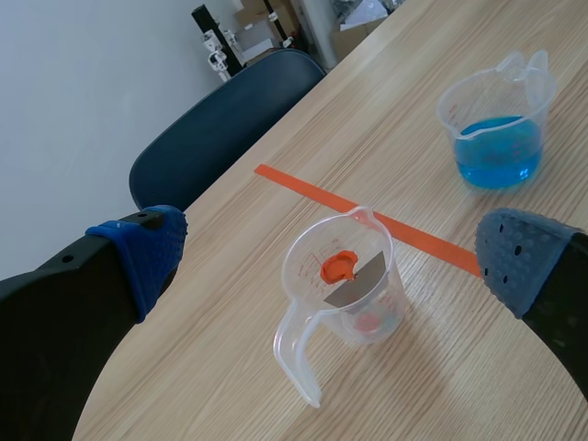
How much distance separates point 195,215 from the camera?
0.58 meters

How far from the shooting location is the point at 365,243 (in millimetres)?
316

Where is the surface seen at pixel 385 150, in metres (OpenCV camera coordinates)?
(0.115, -0.100, 0.472)

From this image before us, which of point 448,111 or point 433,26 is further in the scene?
point 433,26

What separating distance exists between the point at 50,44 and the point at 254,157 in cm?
92.9

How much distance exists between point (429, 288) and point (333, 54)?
236.7 centimetres

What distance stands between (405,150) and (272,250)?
209 mm

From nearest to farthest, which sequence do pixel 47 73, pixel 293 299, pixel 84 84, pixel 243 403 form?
1. pixel 293 299
2. pixel 243 403
3. pixel 47 73
4. pixel 84 84

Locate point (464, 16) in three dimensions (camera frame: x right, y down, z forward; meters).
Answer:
(0.282, -0.356, 0.602)

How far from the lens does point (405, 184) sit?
0.42m

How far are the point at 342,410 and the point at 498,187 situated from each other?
257 millimetres

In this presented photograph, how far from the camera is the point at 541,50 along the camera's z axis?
18.20 inches

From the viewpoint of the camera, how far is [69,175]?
105.8cm

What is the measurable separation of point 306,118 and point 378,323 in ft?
1.40

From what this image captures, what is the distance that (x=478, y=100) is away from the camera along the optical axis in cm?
36.5

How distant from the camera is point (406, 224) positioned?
15.00 inches

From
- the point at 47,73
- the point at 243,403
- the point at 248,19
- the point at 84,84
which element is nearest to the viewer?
the point at 243,403

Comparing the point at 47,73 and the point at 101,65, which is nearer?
the point at 47,73

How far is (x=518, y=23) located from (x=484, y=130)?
0.35 m

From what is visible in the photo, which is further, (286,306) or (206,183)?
(206,183)

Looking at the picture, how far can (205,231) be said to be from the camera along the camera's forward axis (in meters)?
0.54

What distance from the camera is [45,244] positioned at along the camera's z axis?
0.96 meters

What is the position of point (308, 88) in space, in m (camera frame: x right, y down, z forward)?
(0.021, -0.266, 0.693)
